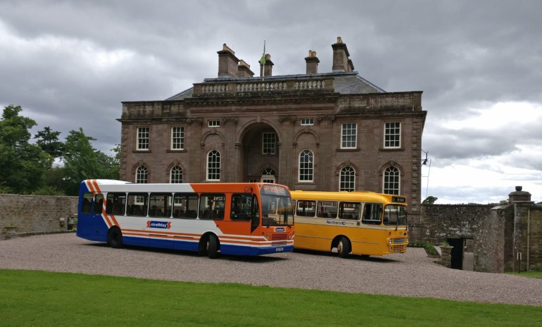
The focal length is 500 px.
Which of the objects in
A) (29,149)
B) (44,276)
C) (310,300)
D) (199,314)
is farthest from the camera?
(29,149)

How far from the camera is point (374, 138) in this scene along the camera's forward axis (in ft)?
101

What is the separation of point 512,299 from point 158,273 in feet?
29.8

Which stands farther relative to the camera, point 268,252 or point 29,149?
point 29,149

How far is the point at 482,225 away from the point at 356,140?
8755 mm

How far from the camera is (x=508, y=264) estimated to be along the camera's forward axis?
73.7 ft

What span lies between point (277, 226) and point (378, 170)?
1451cm

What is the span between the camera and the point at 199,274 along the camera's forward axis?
14023 millimetres

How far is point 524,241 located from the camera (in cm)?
2208

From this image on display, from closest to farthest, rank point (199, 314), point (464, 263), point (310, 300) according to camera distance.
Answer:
point (199, 314)
point (310, 300)
point (464, 263)

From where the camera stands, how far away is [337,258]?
62.7 ft

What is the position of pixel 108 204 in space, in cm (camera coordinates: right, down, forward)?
(-698, 178, 2136)

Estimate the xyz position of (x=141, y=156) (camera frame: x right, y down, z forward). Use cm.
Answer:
(-922, -51, 3541)

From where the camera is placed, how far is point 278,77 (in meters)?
38.2

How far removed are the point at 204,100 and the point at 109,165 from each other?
152 ft

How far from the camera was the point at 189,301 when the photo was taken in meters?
9.71

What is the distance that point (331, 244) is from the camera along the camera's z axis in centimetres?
1994

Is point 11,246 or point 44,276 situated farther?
point 11,246

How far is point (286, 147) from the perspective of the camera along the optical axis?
32.3 metres

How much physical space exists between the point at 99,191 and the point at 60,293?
1194 centimetres

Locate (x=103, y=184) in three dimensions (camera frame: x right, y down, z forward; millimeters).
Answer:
(-7260, 917, 21609)

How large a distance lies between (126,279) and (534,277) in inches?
509

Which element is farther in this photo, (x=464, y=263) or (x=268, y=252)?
(x=464, y=263)
